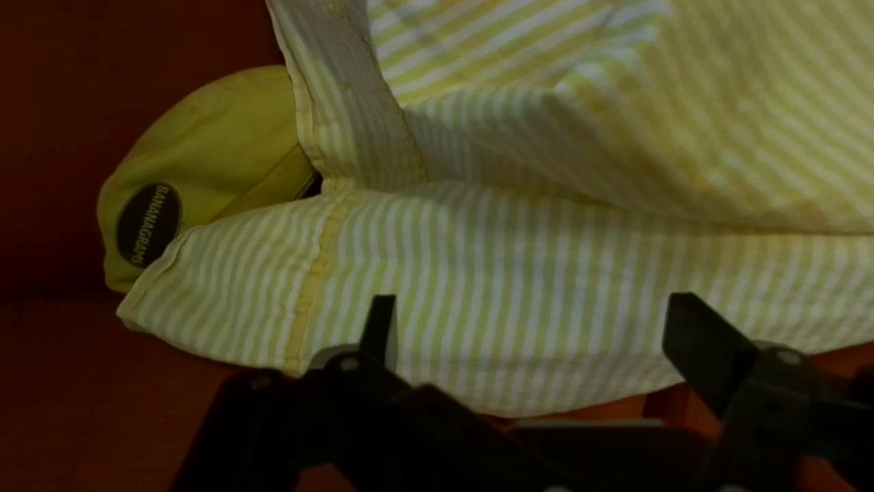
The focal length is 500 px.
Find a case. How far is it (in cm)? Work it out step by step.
Pixel: (219, 147)
Endpoints: (98, 225), (295, 118)
Size in pixels = sqrt((295 - 98)**2 + (225 - 118)**2) = 224 px
Actual size ~ 12.9 cm
Depth = focal length * actual size / size in pixels = 500 * 12.9 / 224 = 28.8 cm
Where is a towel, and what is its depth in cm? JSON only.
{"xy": [492, 266], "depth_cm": 21.1}
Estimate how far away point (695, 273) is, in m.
0.189
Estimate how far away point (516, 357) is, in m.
0.208
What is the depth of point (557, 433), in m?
0.094
